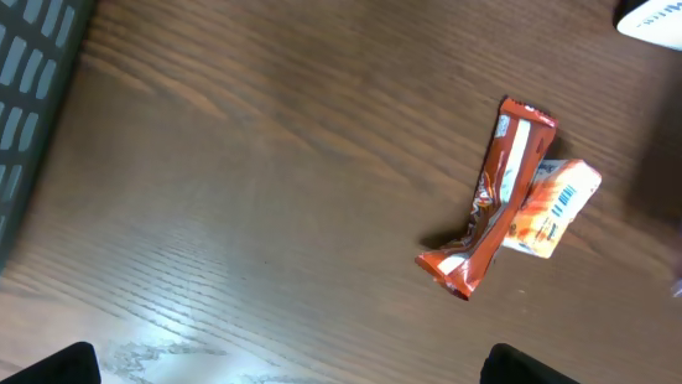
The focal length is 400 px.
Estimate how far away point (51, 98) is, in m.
0.285
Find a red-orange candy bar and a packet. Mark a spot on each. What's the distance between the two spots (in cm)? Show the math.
Red-orange candy bar: pixel (457, 264), depth ~ 31.2 cm
Packet: pixel (565, 185), depth ~ 29.6 cm
Gap across the image ~ 9.5 cm
Depth gap = 31.2 - 29.6 = 1.6 cm
Total distance = sqrt(gap across the image**2 + depth gap**2) = sqrt(9.5**2 + 1.6**2) = 9.6 cm
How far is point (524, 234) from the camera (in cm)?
30.2
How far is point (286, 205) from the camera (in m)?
0.333
